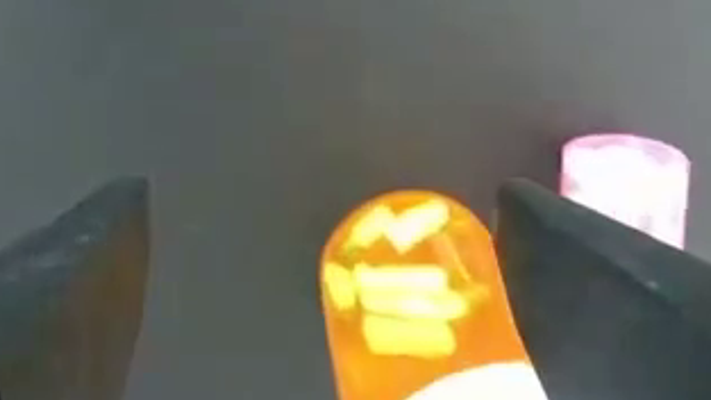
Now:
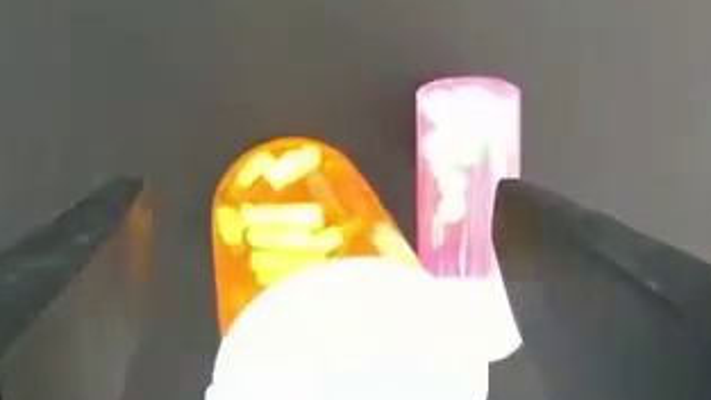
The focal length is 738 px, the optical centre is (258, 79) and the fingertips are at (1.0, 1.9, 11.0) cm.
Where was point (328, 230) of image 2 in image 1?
[451, 296]
